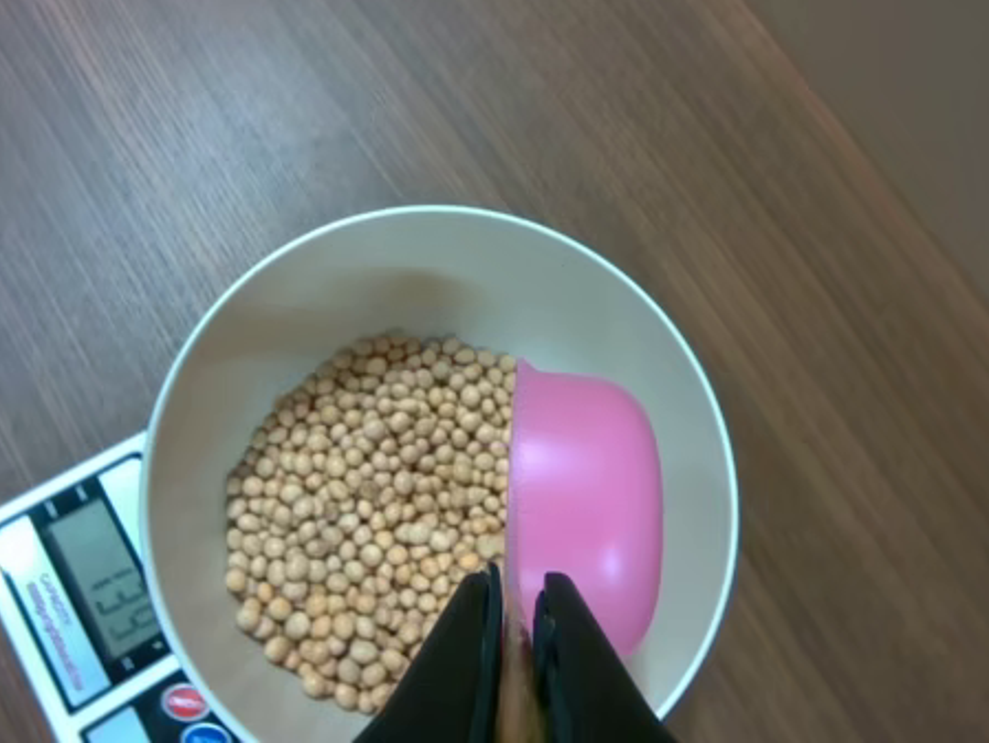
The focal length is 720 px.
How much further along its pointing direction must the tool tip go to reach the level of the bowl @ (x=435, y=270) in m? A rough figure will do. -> 0.16 m.
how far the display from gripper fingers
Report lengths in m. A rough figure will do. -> 0.21 m.
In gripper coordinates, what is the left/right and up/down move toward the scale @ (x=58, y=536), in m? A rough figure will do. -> Left 0.16 m; down 0.09 m.
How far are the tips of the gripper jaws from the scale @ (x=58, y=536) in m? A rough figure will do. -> 0.22 m.
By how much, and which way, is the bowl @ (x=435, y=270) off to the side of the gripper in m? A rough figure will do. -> Left 0.03 m.
